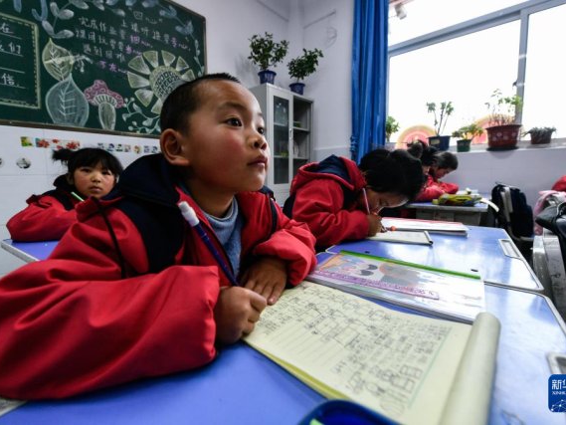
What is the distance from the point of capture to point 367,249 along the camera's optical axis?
967 mm

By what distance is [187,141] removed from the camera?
61 centimetres

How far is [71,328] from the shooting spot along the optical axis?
1.07ft

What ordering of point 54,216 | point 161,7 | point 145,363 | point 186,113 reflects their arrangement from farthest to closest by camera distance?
1. point 161,7
2. point 54,216
3. point 186,113
4. point 145,363

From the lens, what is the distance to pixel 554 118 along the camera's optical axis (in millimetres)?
2733

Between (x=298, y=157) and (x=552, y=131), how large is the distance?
238 cm

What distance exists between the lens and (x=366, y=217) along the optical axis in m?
1.11

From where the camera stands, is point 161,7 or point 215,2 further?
point 215,2

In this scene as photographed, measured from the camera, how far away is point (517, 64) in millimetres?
2837

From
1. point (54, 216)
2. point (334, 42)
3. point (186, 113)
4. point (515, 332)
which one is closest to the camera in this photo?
point (515, 332)

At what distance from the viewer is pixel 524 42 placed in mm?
2804

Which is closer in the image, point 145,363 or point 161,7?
point 145,363

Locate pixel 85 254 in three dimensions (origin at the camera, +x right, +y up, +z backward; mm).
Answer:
(-286, -60, -418)

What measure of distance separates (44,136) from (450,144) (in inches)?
143

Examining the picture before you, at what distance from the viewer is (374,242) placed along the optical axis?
1.07 m

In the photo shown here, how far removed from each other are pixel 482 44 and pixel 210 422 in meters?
4.01

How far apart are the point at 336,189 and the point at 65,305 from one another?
3.19ft

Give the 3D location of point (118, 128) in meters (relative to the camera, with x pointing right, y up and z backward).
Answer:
(-1.16, 0.59, -2.05)

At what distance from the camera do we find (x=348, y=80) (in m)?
3.33

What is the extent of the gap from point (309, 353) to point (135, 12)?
8.61ft

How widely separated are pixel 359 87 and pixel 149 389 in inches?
134

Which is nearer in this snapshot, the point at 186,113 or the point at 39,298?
the point at 39,298

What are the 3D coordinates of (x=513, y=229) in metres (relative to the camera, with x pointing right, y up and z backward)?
(1.71, -0.13, -2.17)
